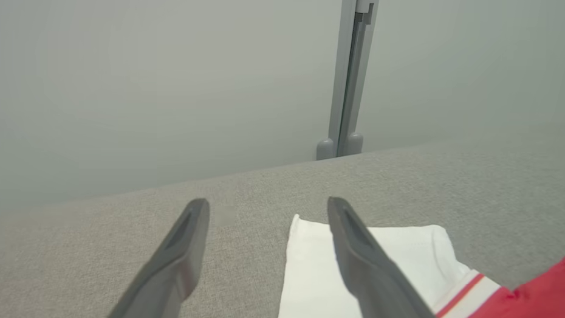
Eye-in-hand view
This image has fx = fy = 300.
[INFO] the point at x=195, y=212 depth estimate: 9.1 cm
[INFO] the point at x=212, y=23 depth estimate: 49.1 cm
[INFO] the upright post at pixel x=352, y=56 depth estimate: 61.2 cm
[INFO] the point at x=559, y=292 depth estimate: 19.1 cm
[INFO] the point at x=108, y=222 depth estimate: 27.3 cm
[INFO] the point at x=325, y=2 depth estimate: 53.2 cm
